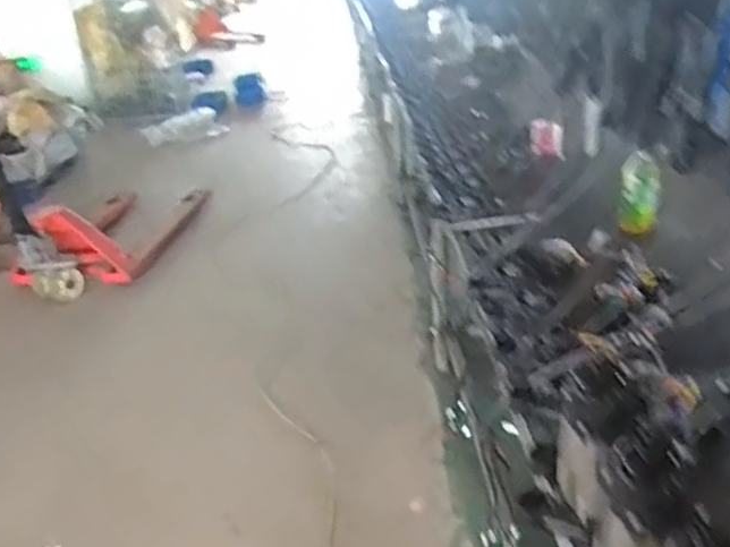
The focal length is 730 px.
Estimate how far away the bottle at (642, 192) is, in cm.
184.3
